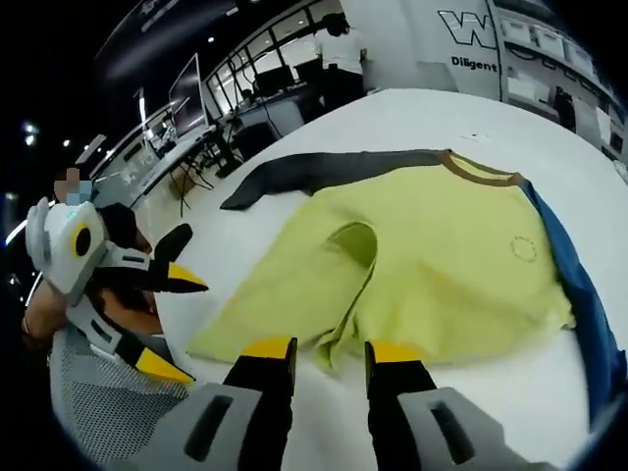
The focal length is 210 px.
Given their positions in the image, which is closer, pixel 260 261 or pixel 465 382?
pixel 465 382

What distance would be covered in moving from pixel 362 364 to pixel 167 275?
180mm

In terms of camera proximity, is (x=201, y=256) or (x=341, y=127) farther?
(x=341, y=127)

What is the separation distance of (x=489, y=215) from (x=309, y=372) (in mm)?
230

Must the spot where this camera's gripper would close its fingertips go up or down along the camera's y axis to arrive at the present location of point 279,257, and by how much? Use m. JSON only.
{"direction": "up", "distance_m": 0.043}

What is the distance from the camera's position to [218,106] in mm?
4153

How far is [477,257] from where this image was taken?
147 mm

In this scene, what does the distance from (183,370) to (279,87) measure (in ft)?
9.86

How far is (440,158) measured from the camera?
25.5 cm

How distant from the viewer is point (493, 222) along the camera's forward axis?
164 mm

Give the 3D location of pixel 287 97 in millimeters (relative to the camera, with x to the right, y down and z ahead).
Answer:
(-371, -1466, 1644)

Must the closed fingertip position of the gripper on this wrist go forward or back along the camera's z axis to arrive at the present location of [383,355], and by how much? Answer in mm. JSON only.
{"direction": "back", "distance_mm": 50}

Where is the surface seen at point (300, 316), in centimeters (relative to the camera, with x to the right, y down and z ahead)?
(-2.1, 5.9, 16.6)

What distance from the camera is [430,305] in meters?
0.14

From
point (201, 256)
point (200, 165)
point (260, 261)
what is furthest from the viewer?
point (200, 165)

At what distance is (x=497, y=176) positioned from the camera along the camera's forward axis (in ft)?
0.66

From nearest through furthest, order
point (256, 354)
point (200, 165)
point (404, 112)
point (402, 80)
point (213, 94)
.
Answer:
point (256, 354)
point (404, 112)
point (402, 80)
point (200, 165)
point (213, 94)

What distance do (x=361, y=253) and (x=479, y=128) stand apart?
0.44 m

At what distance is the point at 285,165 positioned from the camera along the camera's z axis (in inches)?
13.55

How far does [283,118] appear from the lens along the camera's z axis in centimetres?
183.3

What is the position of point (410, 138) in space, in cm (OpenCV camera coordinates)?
(16.0, -20.2, 33.0)

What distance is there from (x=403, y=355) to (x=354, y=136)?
42.2cm

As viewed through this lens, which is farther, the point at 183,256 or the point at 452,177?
the point at 183,256

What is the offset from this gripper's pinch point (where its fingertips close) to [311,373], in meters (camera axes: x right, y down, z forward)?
(-0.022, 0.041, 0.008)

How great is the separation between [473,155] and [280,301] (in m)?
0.35

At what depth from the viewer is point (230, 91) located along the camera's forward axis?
395.4cm

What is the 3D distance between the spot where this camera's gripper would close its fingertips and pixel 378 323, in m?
0.03
